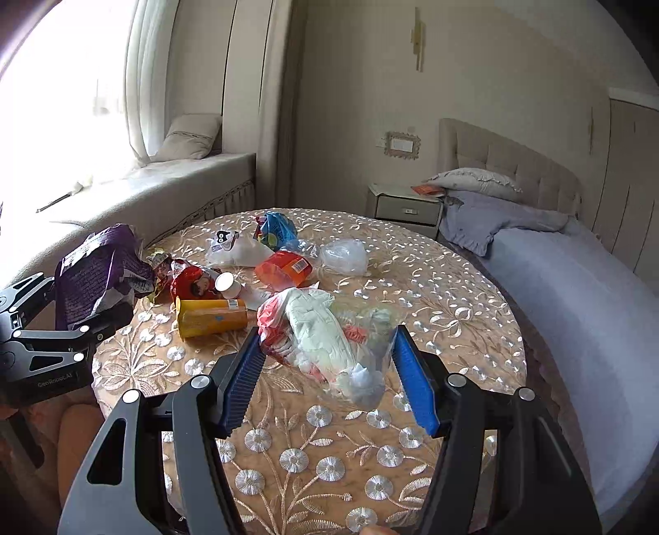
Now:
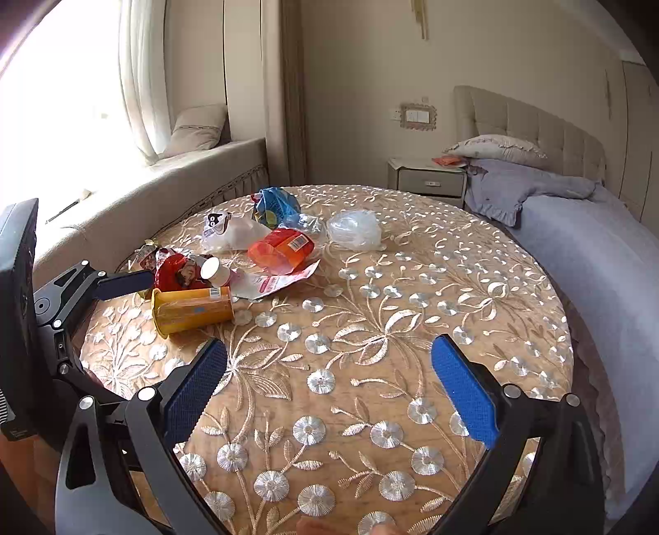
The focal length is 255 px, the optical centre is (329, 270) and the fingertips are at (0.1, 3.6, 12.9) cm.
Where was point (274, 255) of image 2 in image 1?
[275, 274]
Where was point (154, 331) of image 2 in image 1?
[169, 335]
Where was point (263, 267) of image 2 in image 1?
[267, 284]
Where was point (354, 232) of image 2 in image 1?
[345, 260]
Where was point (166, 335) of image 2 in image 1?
[183, 338]
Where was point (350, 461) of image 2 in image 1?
[354, 438]
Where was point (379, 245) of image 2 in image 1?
[365, 271]
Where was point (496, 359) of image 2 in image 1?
[459, 366]
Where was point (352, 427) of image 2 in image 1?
[352, 413]
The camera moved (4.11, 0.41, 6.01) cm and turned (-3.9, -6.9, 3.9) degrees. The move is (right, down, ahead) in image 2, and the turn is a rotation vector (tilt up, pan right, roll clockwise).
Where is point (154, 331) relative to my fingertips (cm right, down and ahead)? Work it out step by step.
Match in image 1: (169, 335)
Lens distortion: too large to triangulate
Depth ≈ 24.7 cm
Right of the camera ≈ -21.2 cm
Down from the camera ≈ 7.4 cm
From the fingertips = (right, down, depth) - fingertips = (-21.2, 7.4, 24.7) - (0.1, 3.6, 12.9) = (-21.3, 3.8, 11.8) cm
Between the fingers? no
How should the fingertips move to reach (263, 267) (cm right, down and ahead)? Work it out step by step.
Match in image 1: (267, 284)
Lens distortion: small
Corrected for the turn = (267, 284) rotated by (3.9, 6.9, -3.9) degrees = (299, 270)
Parallax in x = 299 - 263 = 36 px
Pixels from centre = 299 - 329 = -30 px
Depth = (focal length × move right - pixels from centre × move ahead) / parallax = (255 × 4.11 - (-30) × 6.01) / 36 = (1048.05 - (-180.3)) / 36 = 1228.35 / 36 = 34.1 cm
Right of the camera = (x - centre x) × depth / focal length = (263 - 329) × 34.1 / 255 = -8.8 cm
Down from the camera = (y - centre y) × depth / focal length = (267 - 270) × 34.1 / 255 = -0.4 cm
From the fingertips = (right, down, depth) - fingertips = (-8.8, -0.4, 34.1) - (0.1, 3.6, 12.9) = (-8.9, -4.0, 21.2) cm
Between the fingers? no
